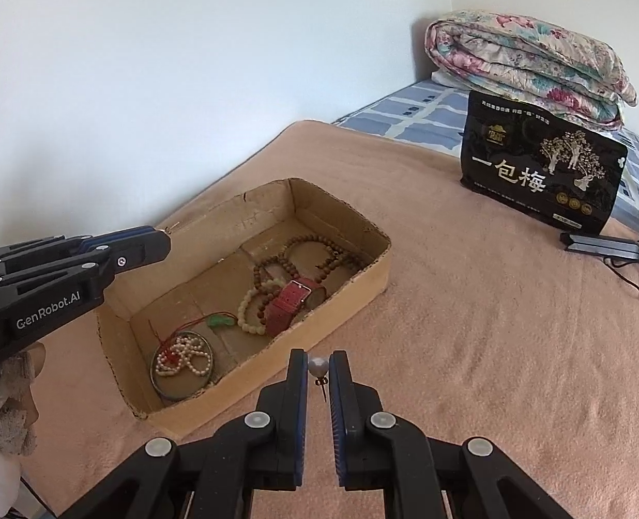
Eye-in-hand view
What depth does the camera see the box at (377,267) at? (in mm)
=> 262 millimetres
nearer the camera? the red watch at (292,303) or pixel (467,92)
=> the red watch at (292,303)
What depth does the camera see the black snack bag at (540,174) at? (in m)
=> 0.334 metres
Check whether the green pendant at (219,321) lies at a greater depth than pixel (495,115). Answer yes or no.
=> no
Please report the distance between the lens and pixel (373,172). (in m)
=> 0.472 metres
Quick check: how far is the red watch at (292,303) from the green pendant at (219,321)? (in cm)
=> 9.4 centimetres
